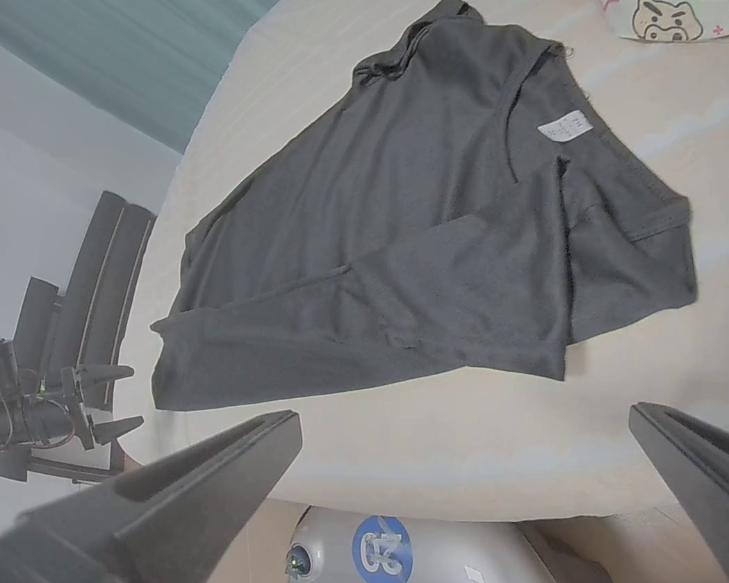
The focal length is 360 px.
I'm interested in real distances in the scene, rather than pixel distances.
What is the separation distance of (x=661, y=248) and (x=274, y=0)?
6.351ft

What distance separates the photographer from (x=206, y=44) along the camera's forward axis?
1636 millimetres

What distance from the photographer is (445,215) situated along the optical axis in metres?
0.243

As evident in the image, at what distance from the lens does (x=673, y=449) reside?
0.193ft

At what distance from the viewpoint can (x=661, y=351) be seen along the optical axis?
0.439 feet

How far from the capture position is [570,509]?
157 millimetres

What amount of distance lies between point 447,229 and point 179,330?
0.428m

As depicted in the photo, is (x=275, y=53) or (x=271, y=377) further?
(x=275, y=53)

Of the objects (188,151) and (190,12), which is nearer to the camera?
(188,151)

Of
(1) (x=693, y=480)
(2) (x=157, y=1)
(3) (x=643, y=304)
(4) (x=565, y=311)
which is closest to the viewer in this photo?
(1) (x=693, y=480)

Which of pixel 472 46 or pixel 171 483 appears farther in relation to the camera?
pixel 472 46

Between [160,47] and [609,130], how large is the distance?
2307 mm

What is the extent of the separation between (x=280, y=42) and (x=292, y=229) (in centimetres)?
68.2

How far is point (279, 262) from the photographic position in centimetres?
37.1

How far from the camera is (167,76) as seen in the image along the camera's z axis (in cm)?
183.0

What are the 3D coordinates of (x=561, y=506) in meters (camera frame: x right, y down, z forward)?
(0.096, 0.118, 0.159)

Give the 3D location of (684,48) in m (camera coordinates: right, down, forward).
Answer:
(0.209, -0.161, 0.143)

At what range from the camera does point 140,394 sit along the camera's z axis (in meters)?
0.604

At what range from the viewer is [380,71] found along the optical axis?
0.352m

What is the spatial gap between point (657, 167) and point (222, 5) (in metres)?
2.034

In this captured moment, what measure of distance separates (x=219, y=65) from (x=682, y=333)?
2302 millimetres

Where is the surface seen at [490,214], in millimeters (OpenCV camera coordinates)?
(78, -47, 209)

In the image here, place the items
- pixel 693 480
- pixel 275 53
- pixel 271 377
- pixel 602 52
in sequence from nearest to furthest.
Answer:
pixel 693 480, pixel 602 52, pixel 271 377, pixel 275 53
